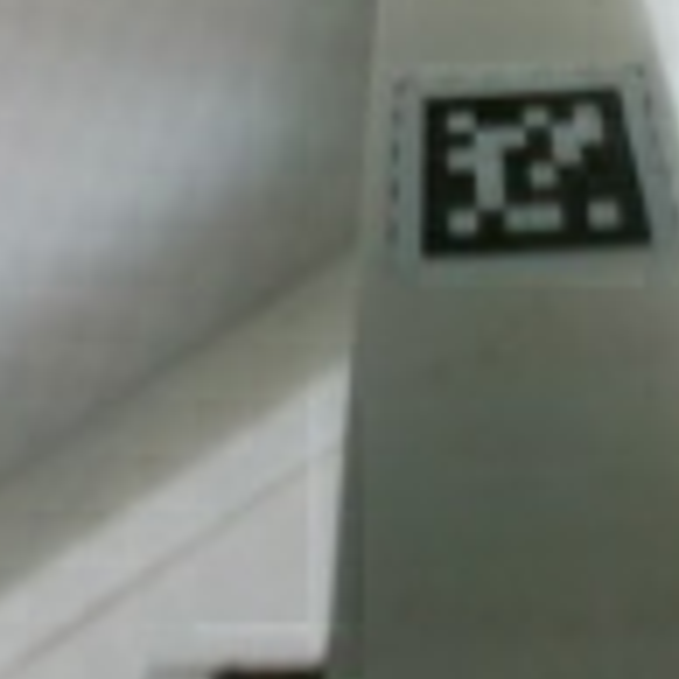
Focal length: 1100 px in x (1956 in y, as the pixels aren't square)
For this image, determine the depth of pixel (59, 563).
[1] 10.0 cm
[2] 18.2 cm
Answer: 2
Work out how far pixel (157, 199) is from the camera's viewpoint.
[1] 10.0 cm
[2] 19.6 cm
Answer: 2
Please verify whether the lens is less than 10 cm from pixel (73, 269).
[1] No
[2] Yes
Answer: 1
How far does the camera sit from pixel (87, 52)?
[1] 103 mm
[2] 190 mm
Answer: 2
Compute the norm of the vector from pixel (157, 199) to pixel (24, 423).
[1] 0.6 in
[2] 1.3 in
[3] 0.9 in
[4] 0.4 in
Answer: 2
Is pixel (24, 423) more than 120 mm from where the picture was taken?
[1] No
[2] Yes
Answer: 2
